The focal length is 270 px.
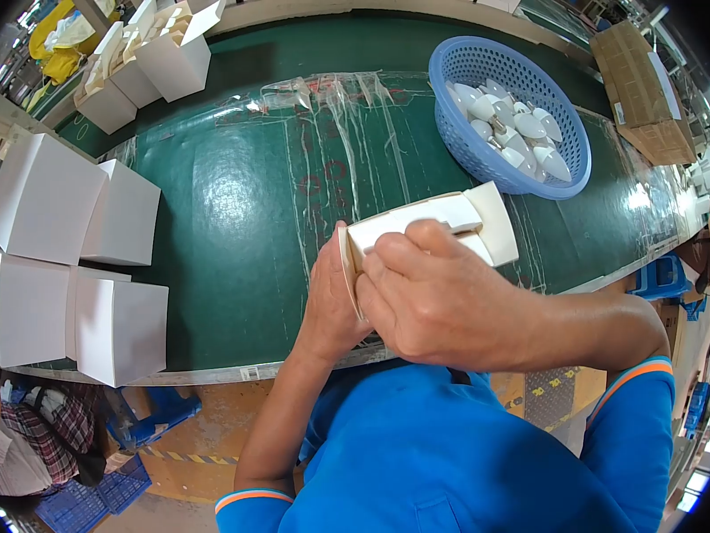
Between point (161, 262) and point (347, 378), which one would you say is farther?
point (347, 378)

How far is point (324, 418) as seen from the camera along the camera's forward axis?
1.118ft

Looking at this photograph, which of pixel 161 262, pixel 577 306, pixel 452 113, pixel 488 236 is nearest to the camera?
pixel 577 306

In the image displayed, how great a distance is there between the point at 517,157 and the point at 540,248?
0.502 feet

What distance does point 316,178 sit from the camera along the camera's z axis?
1.123ft

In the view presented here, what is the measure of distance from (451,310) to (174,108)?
52.7 cm

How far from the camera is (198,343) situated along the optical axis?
30.6 cm

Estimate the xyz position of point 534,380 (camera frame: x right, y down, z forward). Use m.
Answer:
(0.964, 0.597, 1.122)

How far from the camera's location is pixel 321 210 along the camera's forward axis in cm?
33.7

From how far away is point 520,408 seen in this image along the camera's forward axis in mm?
1091

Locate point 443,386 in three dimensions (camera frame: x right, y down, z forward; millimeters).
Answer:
(106, 141, 290)

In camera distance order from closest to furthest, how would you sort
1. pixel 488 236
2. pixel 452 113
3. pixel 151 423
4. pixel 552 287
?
pixel 488 236
pixel 452 113
pixel 552 287
pixel 151 423

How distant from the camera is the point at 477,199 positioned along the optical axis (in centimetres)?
22.1

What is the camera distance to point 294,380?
268 millimetres

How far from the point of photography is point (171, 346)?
0.984 ft

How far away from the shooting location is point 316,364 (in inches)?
10.84

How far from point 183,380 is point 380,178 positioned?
0.384m

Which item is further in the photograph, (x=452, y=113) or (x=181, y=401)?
(x=181, y=401)

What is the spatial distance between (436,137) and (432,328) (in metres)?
0.331

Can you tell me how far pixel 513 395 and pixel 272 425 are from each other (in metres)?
1.322

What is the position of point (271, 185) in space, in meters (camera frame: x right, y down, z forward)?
(-0.108, -0.106, 0.332)

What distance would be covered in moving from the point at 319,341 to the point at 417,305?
0.162 metres
